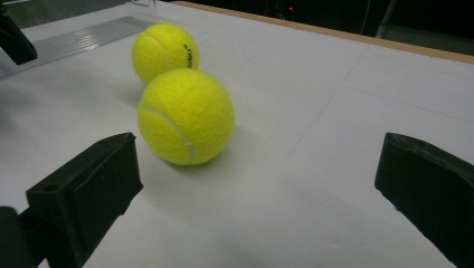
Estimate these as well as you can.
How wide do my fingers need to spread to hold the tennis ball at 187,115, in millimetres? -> About 61 mm
